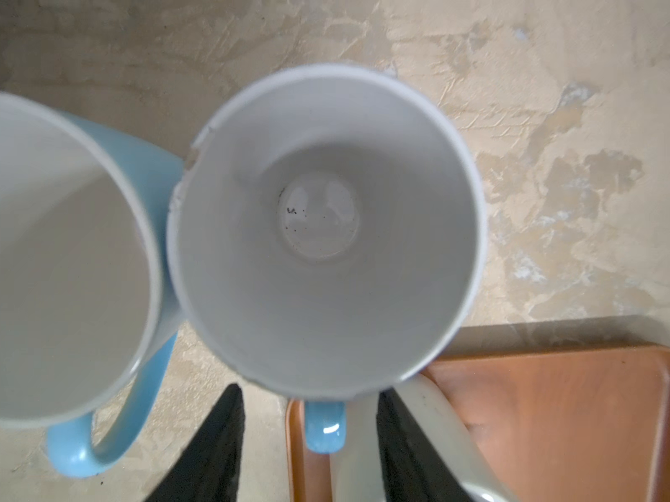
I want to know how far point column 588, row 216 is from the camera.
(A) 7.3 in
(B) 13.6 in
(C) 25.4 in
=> (A)
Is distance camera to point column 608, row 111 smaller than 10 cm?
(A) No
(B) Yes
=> (A)
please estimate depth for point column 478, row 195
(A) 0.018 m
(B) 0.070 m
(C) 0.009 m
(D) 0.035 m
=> (B)
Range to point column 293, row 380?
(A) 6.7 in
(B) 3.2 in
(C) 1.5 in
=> (B)
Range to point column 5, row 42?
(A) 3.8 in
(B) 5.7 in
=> (B)
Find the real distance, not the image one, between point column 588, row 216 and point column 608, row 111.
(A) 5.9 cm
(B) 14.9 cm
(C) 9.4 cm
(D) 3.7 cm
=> (A)
